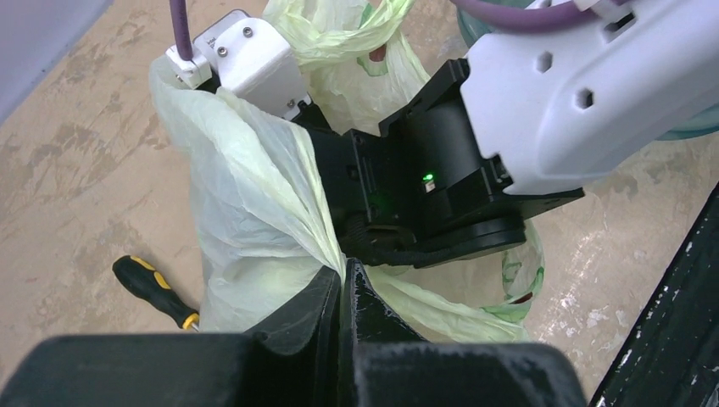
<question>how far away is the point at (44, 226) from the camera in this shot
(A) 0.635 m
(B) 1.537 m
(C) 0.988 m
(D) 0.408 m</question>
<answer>(D) 0.408 m</answer>
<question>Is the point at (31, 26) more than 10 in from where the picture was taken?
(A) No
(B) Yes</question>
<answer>(B) Yes</answer>
